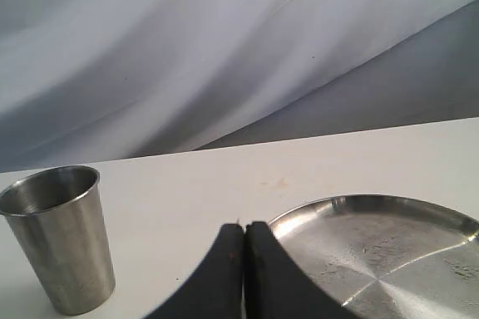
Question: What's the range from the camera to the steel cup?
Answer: Approximately 326 millimeters.

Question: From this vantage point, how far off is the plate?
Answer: 383 millimeters.

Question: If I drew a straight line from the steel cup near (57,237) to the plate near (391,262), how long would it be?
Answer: That's roughly 292 millimeters.

